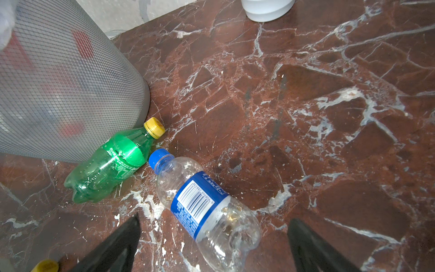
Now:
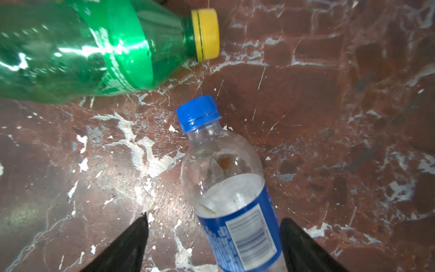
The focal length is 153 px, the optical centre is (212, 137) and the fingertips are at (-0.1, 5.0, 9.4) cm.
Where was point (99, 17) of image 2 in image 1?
[110, 145]
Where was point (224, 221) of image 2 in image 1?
[176, 199]
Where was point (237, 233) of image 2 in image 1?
[184, 201]
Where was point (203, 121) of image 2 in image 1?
[159, 159]
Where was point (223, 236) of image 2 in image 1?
[180, 209]
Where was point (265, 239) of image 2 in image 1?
[203, 197]
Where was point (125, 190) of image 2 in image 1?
[144, 238]
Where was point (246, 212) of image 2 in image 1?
[185, 187]
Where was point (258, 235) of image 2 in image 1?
[197, 197]
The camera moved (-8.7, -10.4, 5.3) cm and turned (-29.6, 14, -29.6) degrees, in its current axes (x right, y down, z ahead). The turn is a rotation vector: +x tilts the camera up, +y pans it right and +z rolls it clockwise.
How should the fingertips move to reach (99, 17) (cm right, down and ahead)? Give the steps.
In image 1: (110, 145)
Lens distortion: small, but non-square pixels can throw off triangulation
Depth ≈ 8.5 cm
Right of the camera ≈ -6.2 cm
Down from the camera ≈ -6.3 cm
Offset = (right, down, depth) - fingertips = (-6.2, -6.3, 8.5) - (-0.1, 5.0, 9.4) = (-6.1, -11.3, -0.9) cm
Would closing now pinch that exact spot? no
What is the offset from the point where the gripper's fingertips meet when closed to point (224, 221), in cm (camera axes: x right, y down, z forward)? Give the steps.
In image 1: (176, 199)
Lens distortion: small
Without the rotation = (176, 199) rotated by (29.6, -14, 29.6) degrees = (129, 84)
Parallax in y = 84 - 221 = -137 px
Pixels from centre = 84 - 137 = -53 px
Depth = (focal length × move down - pixels from centre × move ahead) / parallax = (153 × (-10.4) - (-53) × 5.3) / (-137) = (-1591.2 - (-280.9)) / (-137) = -1310.3 / (-137) = 9.6 cm
Right of the camera ≈ 0.8 cm
Down from the camera ≈ 4.9 cm
Offset = (right, down, depth) - fingertips = (0.8, 4.9, 9.6) - (-0.1, 5.0, 9.4) = (0.9, -0.1, 0.2) cm
Would closing now pinch that exact spot? yes
